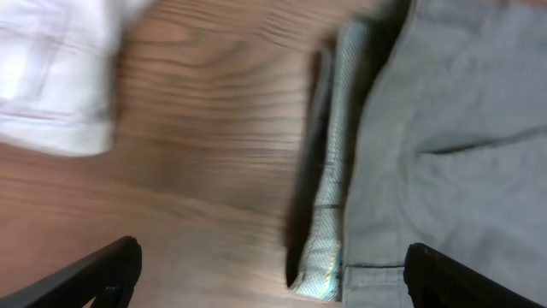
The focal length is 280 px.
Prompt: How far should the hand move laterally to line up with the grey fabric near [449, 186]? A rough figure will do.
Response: 14 centimeters right to line up with the grey fabric near [449, 186].

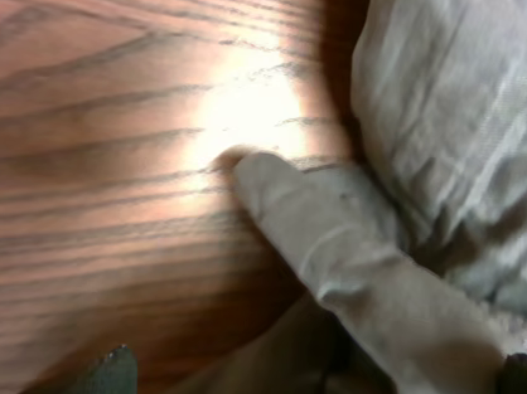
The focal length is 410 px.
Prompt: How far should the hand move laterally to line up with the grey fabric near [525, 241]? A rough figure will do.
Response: 7 centimeters right to line up with the grey fabric near [525, 241].

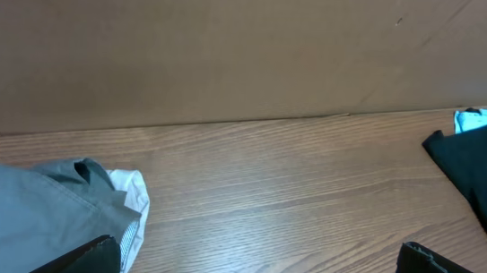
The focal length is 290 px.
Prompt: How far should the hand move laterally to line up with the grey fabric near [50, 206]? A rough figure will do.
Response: 23 centimeters left to line up with the grey fabric near [50, 206].

